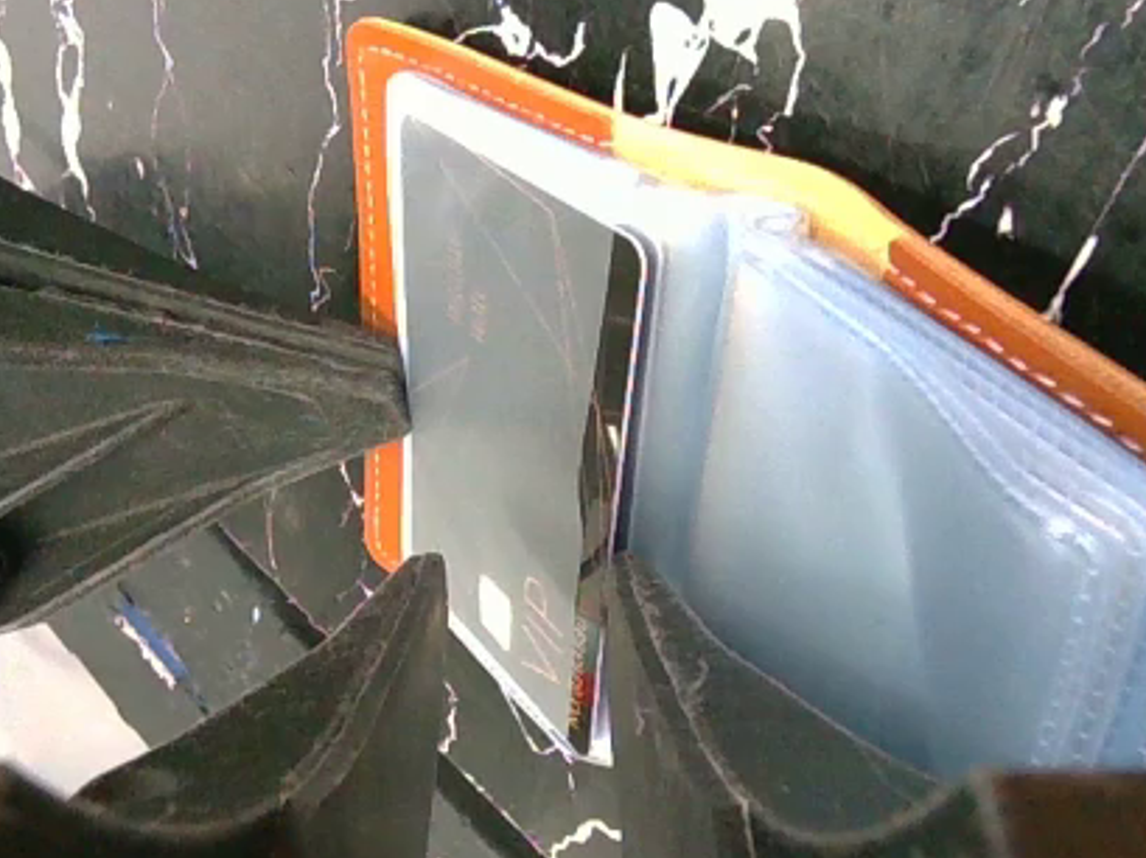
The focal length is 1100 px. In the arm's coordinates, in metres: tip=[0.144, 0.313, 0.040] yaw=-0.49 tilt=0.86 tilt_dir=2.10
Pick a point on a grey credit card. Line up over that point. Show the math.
Grey credit card: pixel (522, 293)
Going straight down, the gripper lands at: (561, 562)
Gap right in the image: about -0.008 m
Gap up in the image: about 0.038 m
Image right, in the arm's axes = (cos(yaw), sin(yaw)) = (cos(-0.49), sin(-0.49)) = (0.882, -0.471)
Image up, in the arm's axes = (-sin(yaw), cos(yaw)) = (0.471, 0.882)
Move = gap right * image right + gap up * image up = -0.008 * (0.882, -0.471) + 0.038 * (0.471, 0.882) = (0.011, 0.037) m
New position = tip + move = (0.144, 0.313) + (0.011, 0.037) = (0.155, 0.350) m
Distance to move = sqrt(0.011^2 + 0.037^2) = 0.039 m
Lined up before the move (within 0.02 m)? 0.039 >= 0.02, so no
